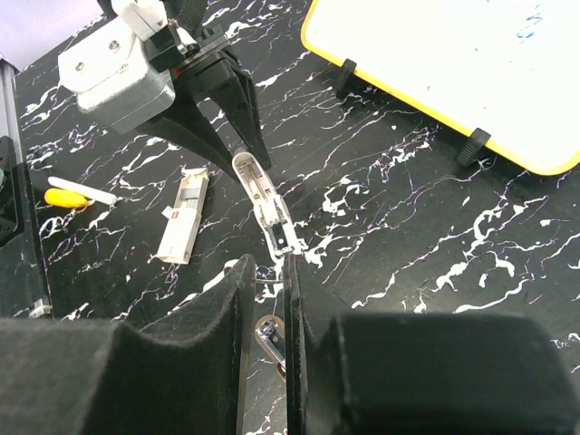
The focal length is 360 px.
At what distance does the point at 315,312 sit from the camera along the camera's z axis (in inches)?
3.29

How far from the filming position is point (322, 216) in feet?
1.11

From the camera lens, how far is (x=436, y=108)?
0.31m

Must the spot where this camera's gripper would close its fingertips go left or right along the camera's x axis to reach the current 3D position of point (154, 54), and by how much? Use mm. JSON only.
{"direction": "left", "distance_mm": 55}

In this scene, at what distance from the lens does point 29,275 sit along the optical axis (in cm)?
42.5

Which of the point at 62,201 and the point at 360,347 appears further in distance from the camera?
the point at 62,201

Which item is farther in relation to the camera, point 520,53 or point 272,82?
point 272,82

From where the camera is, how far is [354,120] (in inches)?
14.59

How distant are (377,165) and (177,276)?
0.744ft

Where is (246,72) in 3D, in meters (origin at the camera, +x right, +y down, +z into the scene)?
(-0.055, -0.188, 0.449)

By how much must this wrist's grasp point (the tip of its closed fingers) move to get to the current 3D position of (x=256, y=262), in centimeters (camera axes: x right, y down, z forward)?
(-2.4, 2.3, 19.0)

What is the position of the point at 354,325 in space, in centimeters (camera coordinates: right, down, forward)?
(0.6, 1.1, 3.6)

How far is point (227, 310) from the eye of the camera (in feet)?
0.28

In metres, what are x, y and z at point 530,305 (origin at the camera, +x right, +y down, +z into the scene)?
(0.176, 0.062, 0.259)

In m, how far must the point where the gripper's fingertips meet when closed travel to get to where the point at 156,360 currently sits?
0.11

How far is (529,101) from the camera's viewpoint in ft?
0.88

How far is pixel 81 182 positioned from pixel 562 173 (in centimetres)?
52.4

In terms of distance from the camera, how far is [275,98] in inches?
16.39

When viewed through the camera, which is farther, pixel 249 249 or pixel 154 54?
pixel 249 249

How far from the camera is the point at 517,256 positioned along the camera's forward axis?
27.5cm

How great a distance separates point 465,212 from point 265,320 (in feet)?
0.64

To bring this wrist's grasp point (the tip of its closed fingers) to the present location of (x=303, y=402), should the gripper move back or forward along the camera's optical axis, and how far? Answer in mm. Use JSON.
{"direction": "back", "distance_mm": 82}

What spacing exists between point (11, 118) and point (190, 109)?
50.8cm

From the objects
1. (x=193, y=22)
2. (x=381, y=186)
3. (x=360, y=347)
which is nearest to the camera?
(x=360, y=347)

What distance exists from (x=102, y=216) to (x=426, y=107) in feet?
1.23

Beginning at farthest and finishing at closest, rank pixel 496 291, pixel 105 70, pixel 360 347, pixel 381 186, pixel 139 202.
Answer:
1. pixel 139 202
2. pixel 381 186
3. pixel 496 291
4. pixel 105 70
5. pixel 360 347

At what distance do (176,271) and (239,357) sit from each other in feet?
0.95
